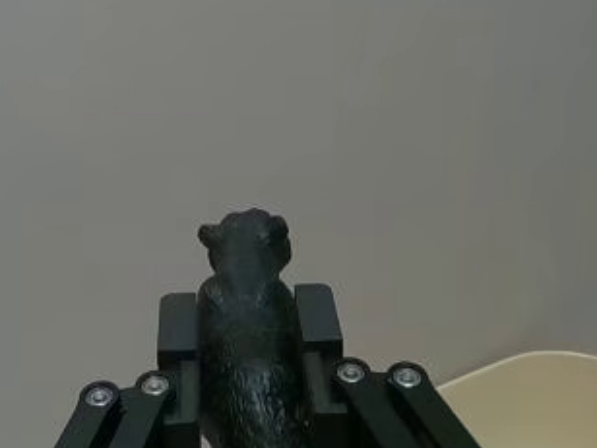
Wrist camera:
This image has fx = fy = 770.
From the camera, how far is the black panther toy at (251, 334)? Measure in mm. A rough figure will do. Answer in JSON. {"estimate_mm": 169}
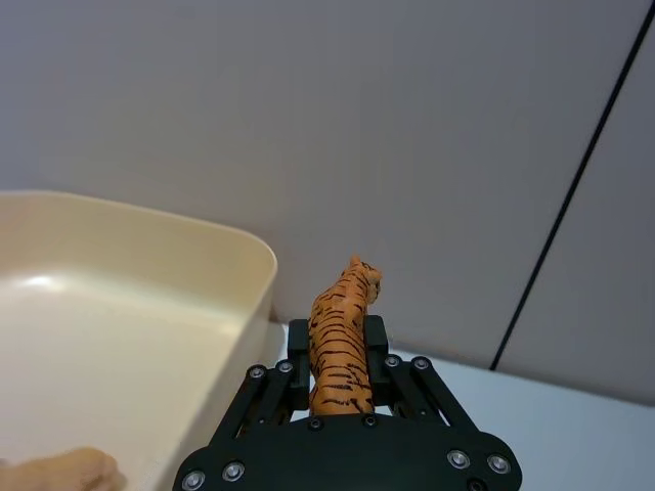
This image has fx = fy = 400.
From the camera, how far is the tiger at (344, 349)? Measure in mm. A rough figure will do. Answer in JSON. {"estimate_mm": 154}
